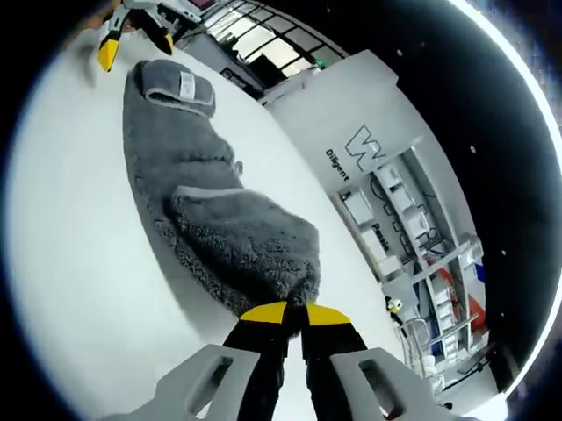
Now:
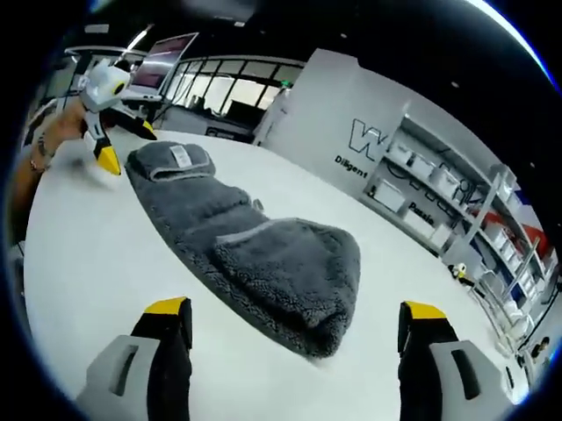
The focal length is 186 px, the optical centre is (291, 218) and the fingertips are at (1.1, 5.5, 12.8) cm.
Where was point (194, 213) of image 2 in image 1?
[169, 152]
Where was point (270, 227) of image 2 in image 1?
[239, 194]
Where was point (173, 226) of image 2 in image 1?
[141, 158]
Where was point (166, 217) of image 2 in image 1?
[139, 146]
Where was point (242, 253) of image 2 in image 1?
[201, 210]
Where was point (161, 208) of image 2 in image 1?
[139, 133]
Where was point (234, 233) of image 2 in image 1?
[200, 188]
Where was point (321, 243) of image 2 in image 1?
[285, 226]
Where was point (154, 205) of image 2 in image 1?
[133, 127]
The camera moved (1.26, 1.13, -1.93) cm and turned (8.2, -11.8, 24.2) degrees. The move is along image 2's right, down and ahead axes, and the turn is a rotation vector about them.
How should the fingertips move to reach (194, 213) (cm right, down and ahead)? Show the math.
Match in image 1: (169, 152)
Lens distortion: too large to triangulate
Estimated depth ≈ 22.0 cm
Right of the camera ≈ -12.7 cm
Down from the camera ≈ -0.6 cm
From the fingertips = (right, down, depth) - fingertips = (-12.7, -0.6, 22.0) - (1.1, 5.5, 12.8) = (-13.8, -6.1, 9.2) cm
Between the fingers? no
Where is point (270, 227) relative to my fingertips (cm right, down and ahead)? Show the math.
Match in image 1: (239, 194)
Lens distortion: too large to triangulate
Estimated depth ≈ 24.4 cm
Right of the camera = (x - centre x) × depth / focal length = (270 - 291) × 24.4 / 186 = -2.8 cm
Down from the camera = (y - centre y) × depth / focal length = (227 - 218) × 24.4 / 186 = 1.2 cm
From the fingertips = (right, down, depth) - fingertips = (-2.8, 1.2, 24.4) - (1.1, 5.5, 12.8) = (-3.9, -4.3, 11.6) cm
Between the fingers? no
